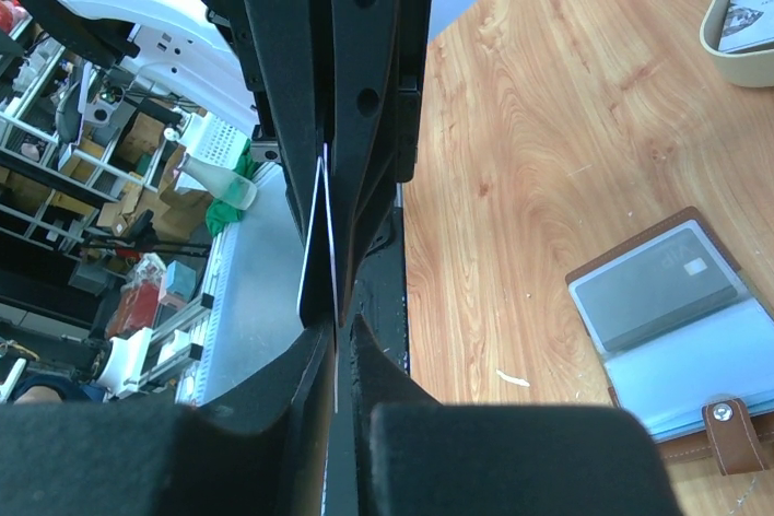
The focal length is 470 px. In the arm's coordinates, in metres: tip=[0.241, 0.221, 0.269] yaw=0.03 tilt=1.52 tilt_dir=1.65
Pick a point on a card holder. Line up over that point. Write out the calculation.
Card holder: at (736, 432)
Going straight down, the gripper lands at: (632, 461)
Gap right in the image ≈ 0.062 m
Gap up in the image ≈ 0.000 m
Image right, in the arm's axes = (cos(yaw), sin(yaw)) = (cos(0.03), sin(0.03)) = (1.000, 0.030)
Image up, in the arm's axes = (-sin(yaw), cos(yaw)) = (-0.030, 1.000)
Move = gap right * image right + gap up * image up = 0.062 * (1.000, 0.030) + 0.000 * (-0.030, 1.000) = (0.062, 0.002) m
Target = tip + move = (0.241, 0.221) + (0.062, 0.002) = (0.303, 0.223) m
Length of the move = sqrt(0.062^2 + 0.002^2) = 0.062 m
Lined up before the move (within 0.02 m)? 0.062 >= 0.02, so no
